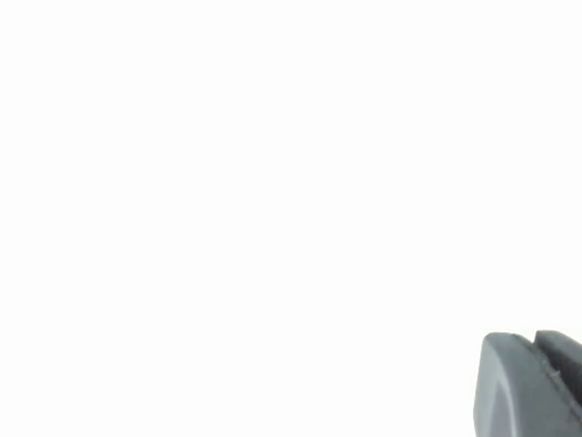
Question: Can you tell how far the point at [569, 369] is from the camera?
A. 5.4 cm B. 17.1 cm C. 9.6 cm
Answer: C.

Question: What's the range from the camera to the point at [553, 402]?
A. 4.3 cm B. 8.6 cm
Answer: B.

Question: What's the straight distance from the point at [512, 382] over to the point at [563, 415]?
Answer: 1.1 cm.

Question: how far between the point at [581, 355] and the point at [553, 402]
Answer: 1.8 cm.

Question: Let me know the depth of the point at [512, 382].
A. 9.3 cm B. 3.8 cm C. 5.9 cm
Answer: A.

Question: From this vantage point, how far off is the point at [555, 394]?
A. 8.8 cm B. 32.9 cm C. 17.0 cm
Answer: A.

